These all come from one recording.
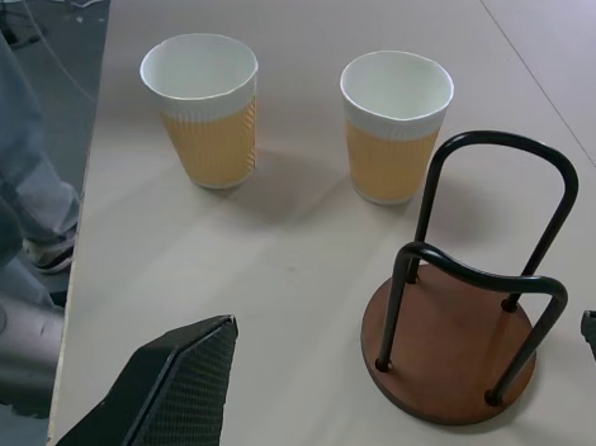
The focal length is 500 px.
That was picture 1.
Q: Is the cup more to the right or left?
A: left
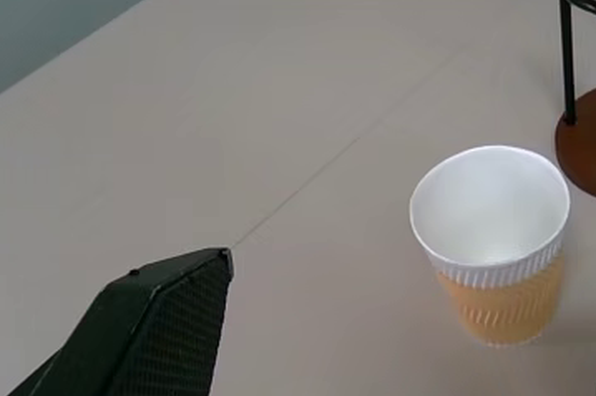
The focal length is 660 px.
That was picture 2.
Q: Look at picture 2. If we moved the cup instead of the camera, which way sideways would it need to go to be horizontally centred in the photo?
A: left
